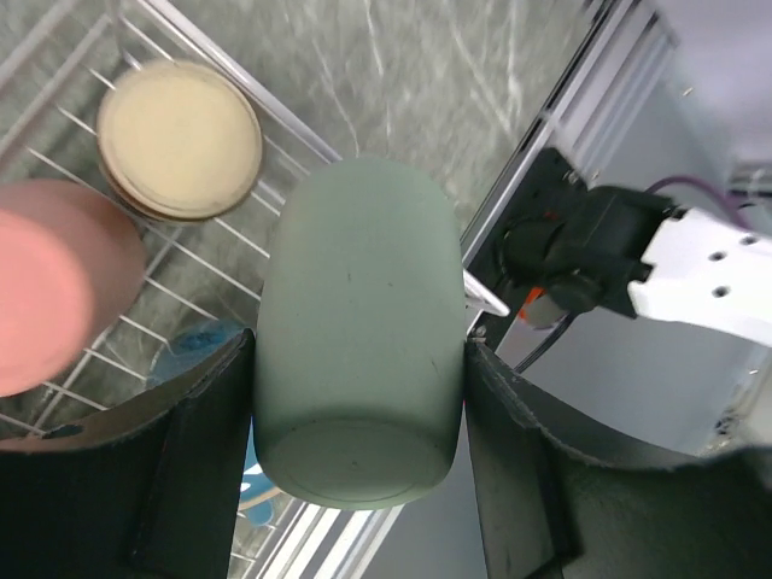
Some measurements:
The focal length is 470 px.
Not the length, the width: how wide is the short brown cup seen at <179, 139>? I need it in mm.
65 mm
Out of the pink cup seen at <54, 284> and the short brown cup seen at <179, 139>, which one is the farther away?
the short brown cup
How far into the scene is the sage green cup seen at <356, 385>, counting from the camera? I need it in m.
0.111 m
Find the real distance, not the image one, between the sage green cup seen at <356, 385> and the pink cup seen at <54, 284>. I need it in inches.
4.2 in
